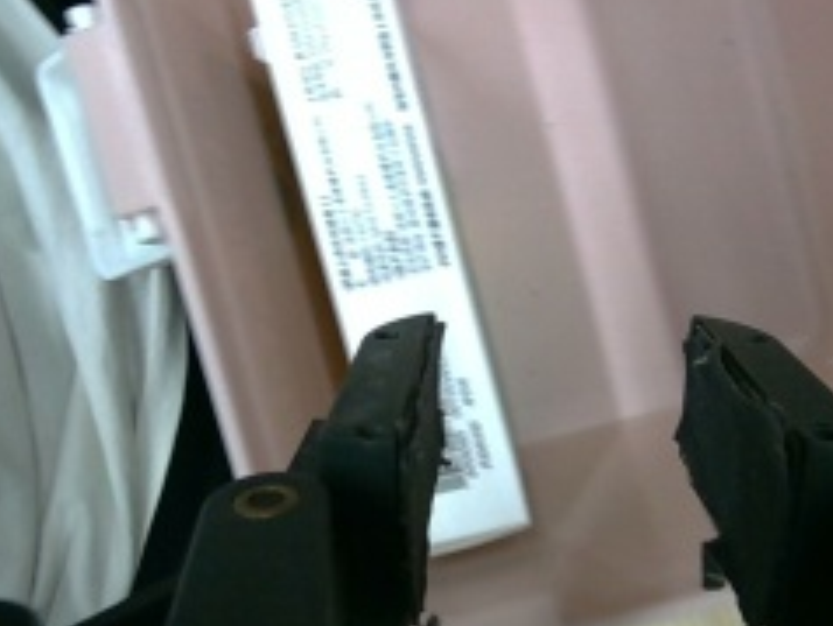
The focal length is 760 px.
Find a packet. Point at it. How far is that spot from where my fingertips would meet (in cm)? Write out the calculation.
Where the fingertips would meet: pixel (555, 372), depth ≈ 11.2 cm
Packet: pixel (369, 208), depth ≈ 15.8 cm
Ahead = object depth − fingertip depth = 15.8 − 11.2 = 4.6 cm
Right of the fingertips ≈ -3.5 cm
Down from the fingertips ≈ -3.1 cm
Straight-line distance = √(ahead² + right² + down²) = √(4.6² + (-3.5)² + (-3.1)²) = 6.6 cm
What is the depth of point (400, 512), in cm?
7.6
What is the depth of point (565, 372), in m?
0.257
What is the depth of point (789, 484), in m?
0.072
